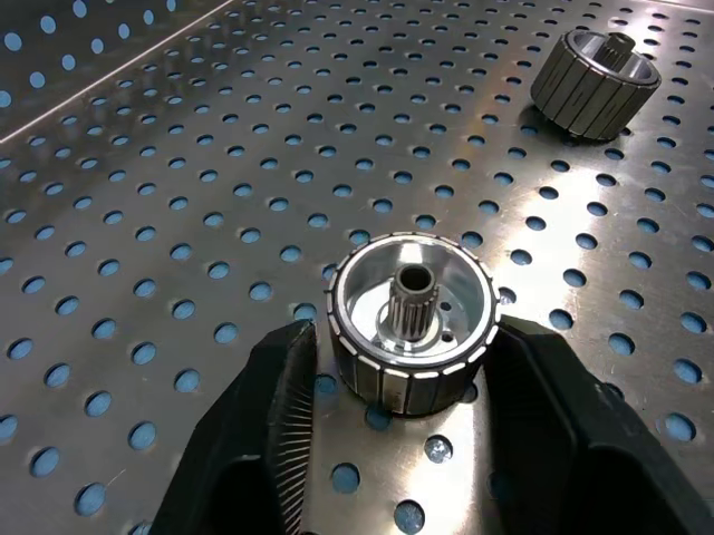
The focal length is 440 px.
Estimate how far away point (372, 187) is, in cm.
15.1
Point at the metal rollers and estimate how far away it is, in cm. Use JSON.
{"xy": [413, 324], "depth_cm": 8.8}
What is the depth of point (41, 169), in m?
0.158
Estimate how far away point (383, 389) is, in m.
0.092
